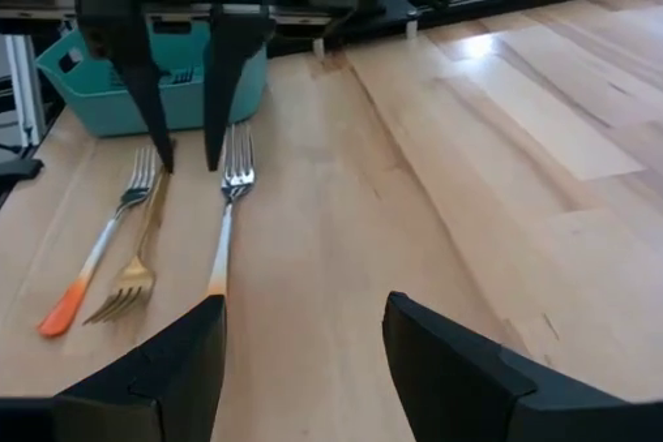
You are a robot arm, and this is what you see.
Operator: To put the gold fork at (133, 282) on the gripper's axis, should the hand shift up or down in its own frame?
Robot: down
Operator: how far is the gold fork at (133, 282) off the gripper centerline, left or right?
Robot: 3.8 in to the left
